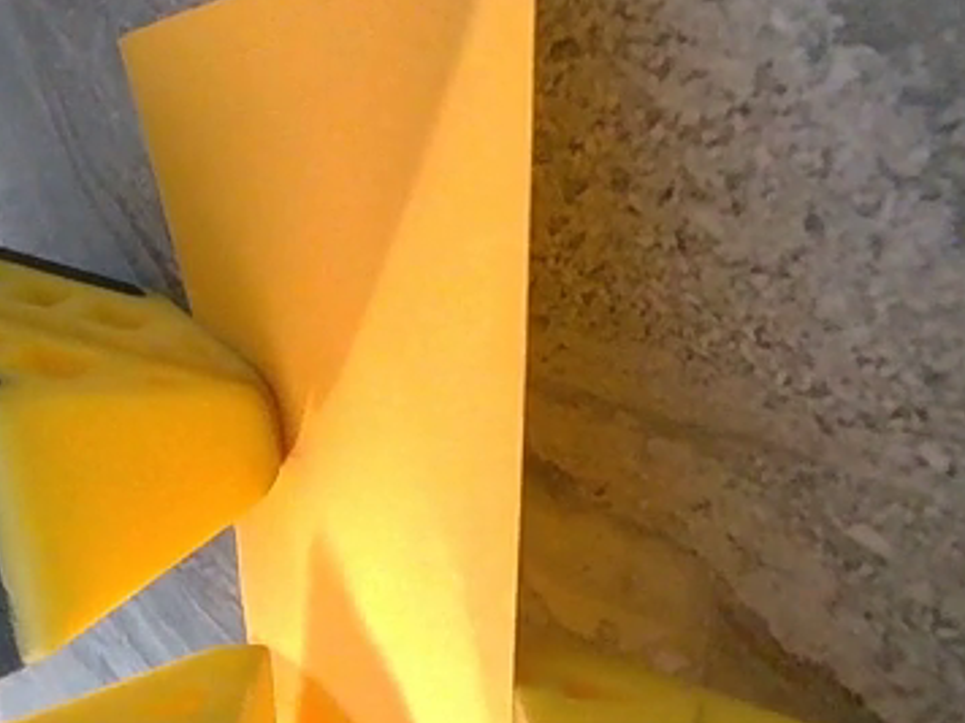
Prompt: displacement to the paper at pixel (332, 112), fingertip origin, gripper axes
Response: 0 inches to the left, 2 inches up and 2 inches forward to reach the paper at pixel (332, 112).

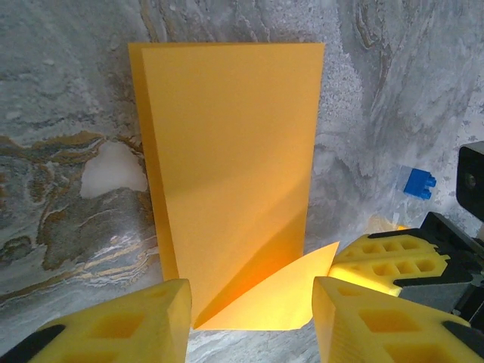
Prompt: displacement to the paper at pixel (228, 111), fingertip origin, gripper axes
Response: 0 inches to the left, 2 inches up and 2 inches forward to reach the paper at pixel (228, 111).

